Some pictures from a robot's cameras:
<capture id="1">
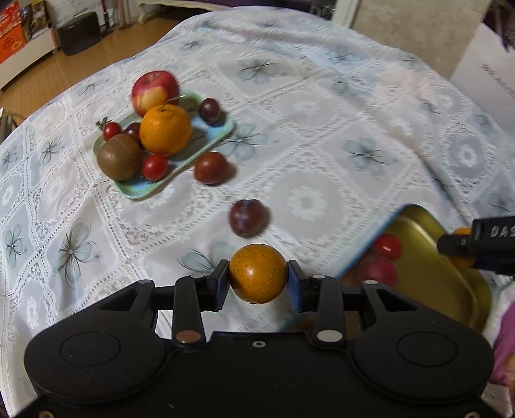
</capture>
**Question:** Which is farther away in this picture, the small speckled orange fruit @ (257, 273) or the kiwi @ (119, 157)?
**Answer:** the kiwi

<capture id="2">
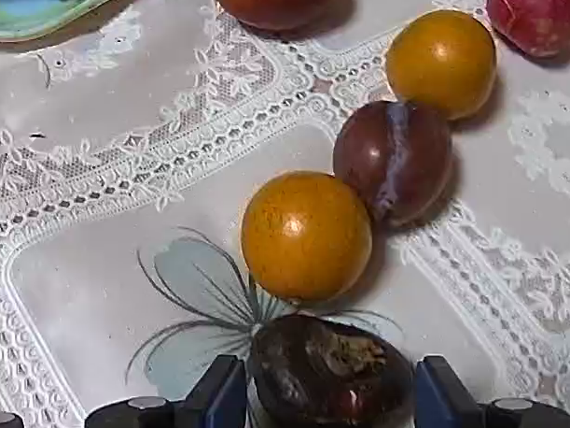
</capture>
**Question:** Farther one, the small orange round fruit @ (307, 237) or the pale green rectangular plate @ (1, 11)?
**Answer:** the pale green rectangular plate

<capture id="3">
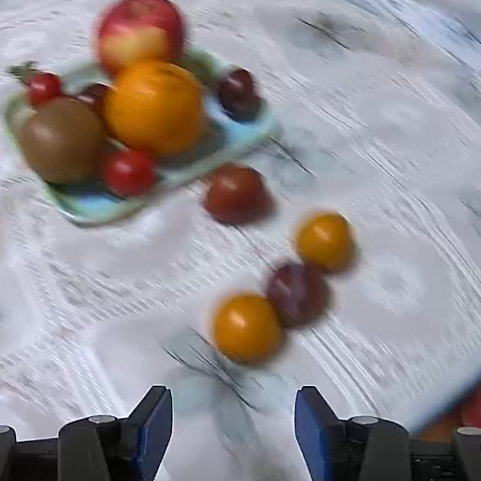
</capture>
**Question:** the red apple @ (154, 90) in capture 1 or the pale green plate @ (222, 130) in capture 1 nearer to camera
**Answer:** the red apple

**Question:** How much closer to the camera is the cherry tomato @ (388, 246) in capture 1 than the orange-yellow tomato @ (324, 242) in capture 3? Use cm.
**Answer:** 5.8 cm

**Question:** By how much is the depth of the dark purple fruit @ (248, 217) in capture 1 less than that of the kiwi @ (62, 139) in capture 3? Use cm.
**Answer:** 4.5 cm

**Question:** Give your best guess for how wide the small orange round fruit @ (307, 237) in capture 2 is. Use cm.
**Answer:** ~3.8 cm

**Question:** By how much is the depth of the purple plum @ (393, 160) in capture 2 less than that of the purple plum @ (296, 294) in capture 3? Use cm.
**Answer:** 6.6 cm

